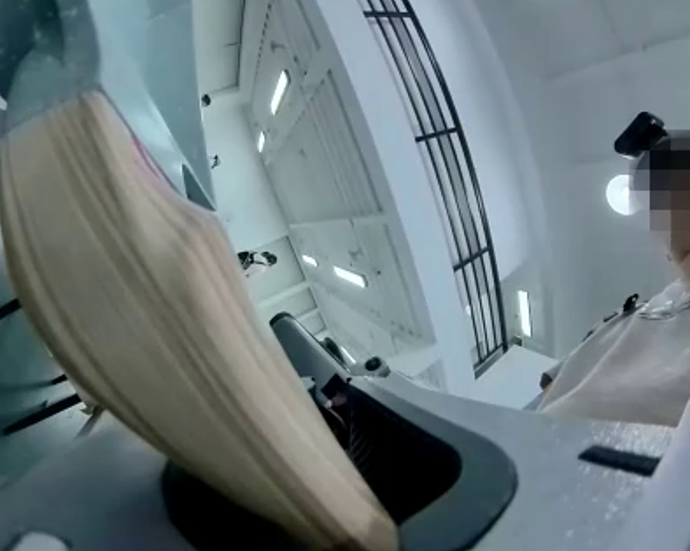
**Estimate the camera's range to the point at (x=461, y=347).**
roughly 9.6 feet

**Measure the straight-line distance from the point at (x=484, y=387) to the point at (x=295, y=14).**
roughly 17.7 feet

**How far from the camera would you say the point at (x=428, y=172) is?**
roughly 8.8 feet

**Camera-wise, the point at (x=566, y=299) or the point at (x=501, y=390), which is closer?**
the point at (x=501, y=390)

**How far into the scene is the point at (x=510, y=37), counting from the camera?**
roughly 8.0 feet

**Is the point at (x=484, y=387) less than 4.7 feet away from where the picture was taken? (yes/no)**
no

**Find the depth of the point at (x=295, y=14).**
roughly 8.1 feet

